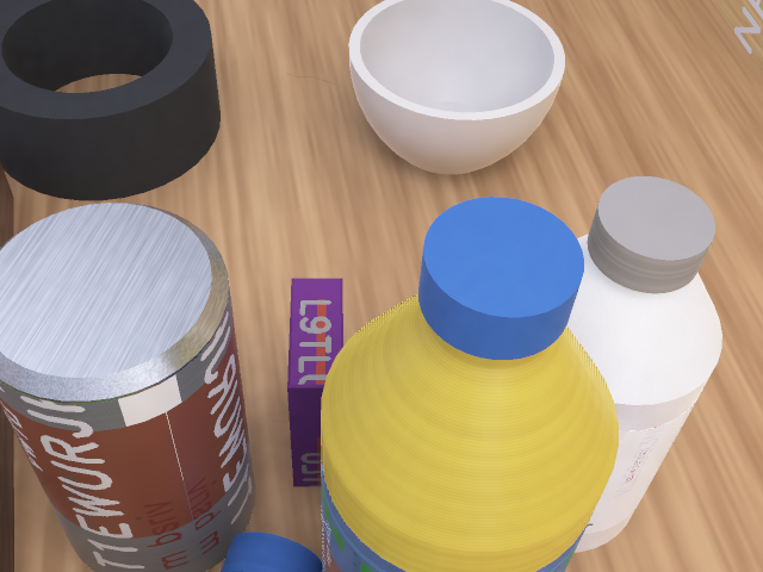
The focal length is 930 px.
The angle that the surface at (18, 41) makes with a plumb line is 0 deg.
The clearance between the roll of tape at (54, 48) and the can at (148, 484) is 12.4 cm.
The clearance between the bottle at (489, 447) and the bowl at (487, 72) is 15.5 cm.
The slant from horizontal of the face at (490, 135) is 83 deg.
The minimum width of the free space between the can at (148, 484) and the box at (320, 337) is 1.4 cm.
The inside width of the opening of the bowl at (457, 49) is 8.9 cm.
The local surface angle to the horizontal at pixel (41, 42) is 90 deg.
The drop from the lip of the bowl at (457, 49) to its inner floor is 5.0 cm.
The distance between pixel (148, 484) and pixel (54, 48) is 28.4 cm.
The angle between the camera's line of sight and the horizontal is 50 deg.
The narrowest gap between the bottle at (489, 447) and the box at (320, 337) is 1.9 cm.
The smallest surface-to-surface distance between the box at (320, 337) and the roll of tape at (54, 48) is 12.9 cm.
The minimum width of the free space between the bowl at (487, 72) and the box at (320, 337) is 10.8 cm.
